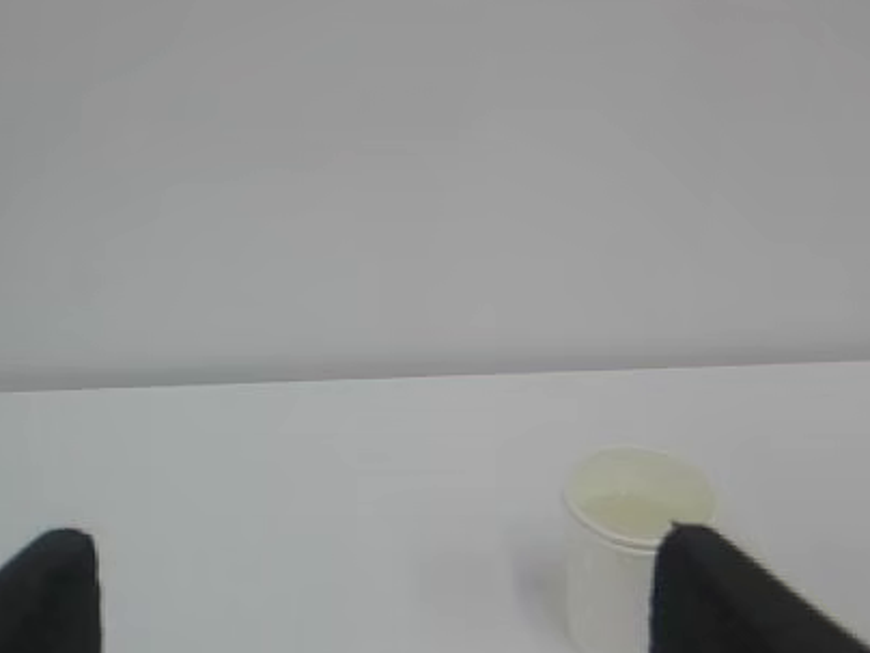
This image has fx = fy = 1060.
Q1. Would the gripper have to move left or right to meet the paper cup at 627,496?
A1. right

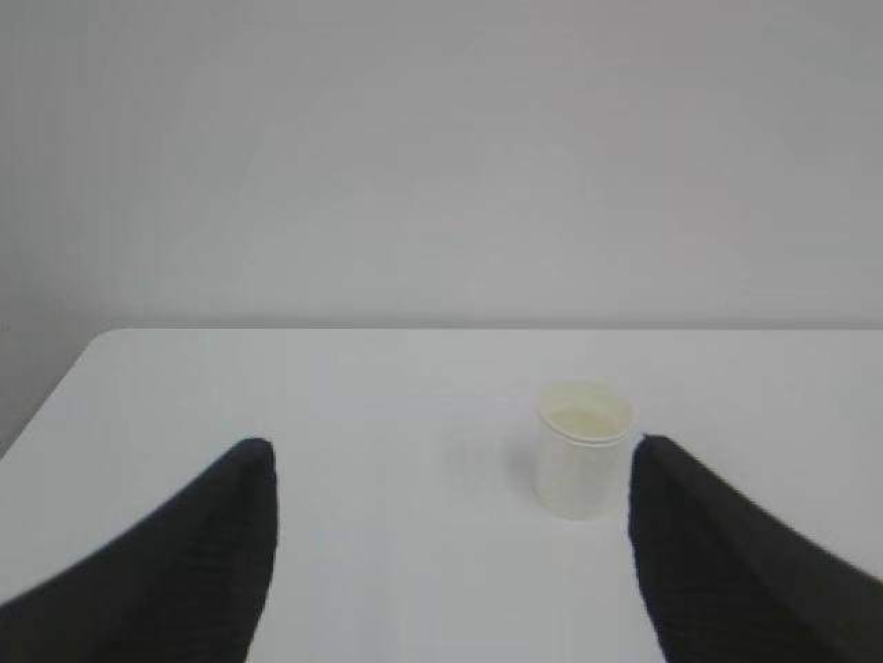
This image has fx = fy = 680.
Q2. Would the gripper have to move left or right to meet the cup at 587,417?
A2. right

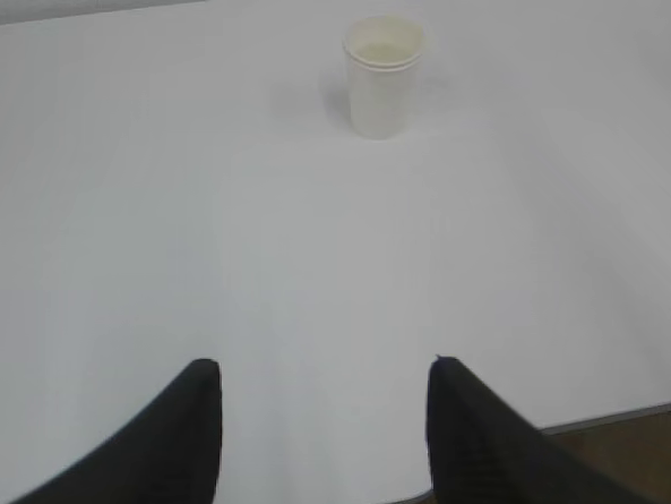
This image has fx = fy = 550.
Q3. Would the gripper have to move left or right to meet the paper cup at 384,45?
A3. right

